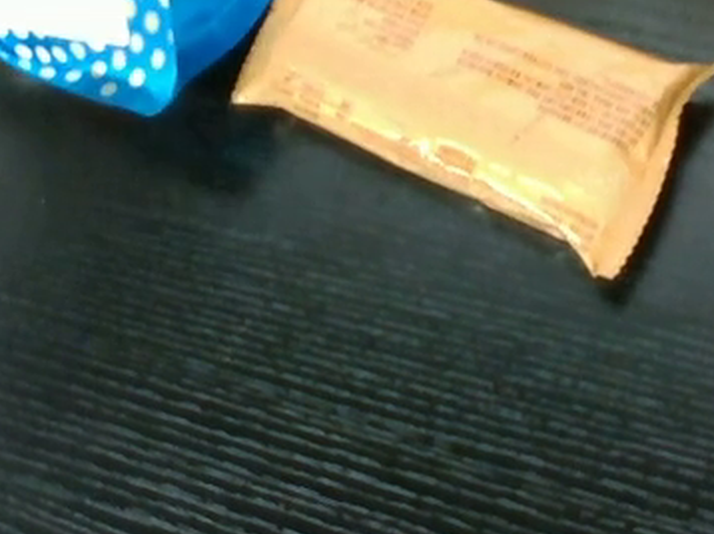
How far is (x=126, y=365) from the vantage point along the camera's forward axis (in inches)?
14.62

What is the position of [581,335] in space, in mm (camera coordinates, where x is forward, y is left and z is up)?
(335, -62, -19)

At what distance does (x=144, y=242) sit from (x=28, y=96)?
0.070 m

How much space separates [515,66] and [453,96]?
19 millimetres

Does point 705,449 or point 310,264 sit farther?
point 310,264

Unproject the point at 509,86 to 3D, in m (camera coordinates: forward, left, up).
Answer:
(0.348, -0.043, 0.050)

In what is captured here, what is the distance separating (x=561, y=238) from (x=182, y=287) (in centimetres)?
11.6

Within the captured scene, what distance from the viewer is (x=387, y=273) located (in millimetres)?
357

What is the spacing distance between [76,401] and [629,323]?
0.553ft

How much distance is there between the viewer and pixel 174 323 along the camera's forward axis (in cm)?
37.1

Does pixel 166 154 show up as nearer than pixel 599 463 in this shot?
No

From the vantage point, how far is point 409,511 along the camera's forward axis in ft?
1.093

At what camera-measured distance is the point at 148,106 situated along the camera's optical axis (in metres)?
0.380

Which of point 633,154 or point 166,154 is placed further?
point 166,154

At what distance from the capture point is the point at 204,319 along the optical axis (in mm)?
368

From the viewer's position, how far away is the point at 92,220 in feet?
1.274

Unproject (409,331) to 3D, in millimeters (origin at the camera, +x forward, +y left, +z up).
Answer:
(349, -15, -19)

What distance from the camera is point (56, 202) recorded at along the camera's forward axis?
0.393 metres

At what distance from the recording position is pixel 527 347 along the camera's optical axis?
0.339 metres

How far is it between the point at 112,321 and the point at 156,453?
0.045 meters

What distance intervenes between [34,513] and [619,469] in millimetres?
176
